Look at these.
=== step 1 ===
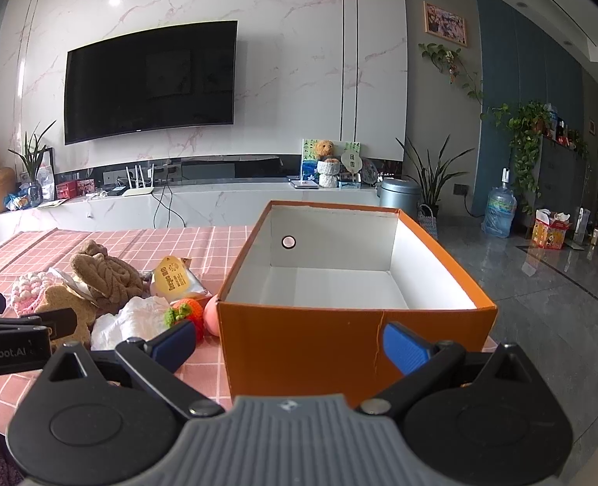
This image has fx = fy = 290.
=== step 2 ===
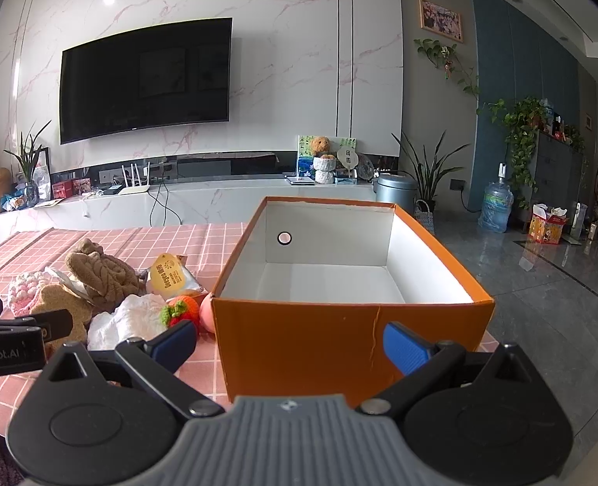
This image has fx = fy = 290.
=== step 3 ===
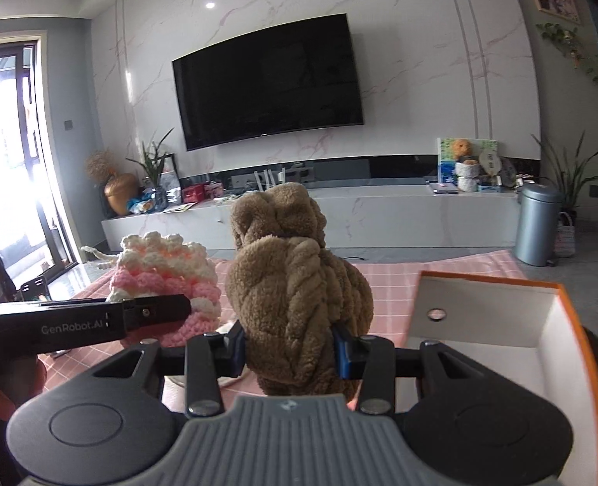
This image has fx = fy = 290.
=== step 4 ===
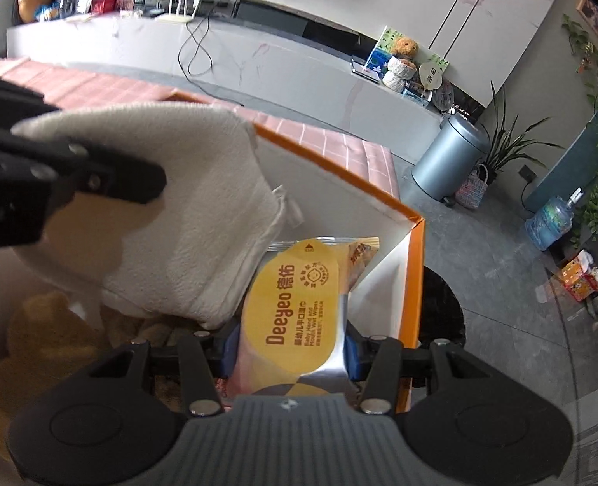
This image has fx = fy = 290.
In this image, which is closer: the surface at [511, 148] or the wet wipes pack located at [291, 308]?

the wet wipes pack located at [291, 308]

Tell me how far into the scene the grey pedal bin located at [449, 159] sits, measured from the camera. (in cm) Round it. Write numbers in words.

one hundred nineteen centimetres

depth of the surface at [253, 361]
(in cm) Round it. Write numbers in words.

eleven centimetres

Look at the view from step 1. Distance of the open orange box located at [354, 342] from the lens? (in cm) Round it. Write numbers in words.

nineteen centimetres

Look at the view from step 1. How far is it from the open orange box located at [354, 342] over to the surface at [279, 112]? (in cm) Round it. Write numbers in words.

one hundred seventy-eight centimetres

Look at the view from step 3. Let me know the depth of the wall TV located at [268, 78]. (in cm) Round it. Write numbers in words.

one hundred fifty-four centimetres

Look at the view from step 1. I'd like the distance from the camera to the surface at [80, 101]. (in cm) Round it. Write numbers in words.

one hundred thirty-four centimetres

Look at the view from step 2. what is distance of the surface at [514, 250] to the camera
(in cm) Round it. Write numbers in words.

one hundred seventy centimetres

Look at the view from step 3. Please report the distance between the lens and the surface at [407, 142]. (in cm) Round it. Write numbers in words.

one hundred fifty-eight centimetres

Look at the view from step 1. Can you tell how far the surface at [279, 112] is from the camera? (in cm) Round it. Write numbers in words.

one hundred seventy-two centimetres

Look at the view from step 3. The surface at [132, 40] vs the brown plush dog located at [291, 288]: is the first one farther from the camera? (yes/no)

yes

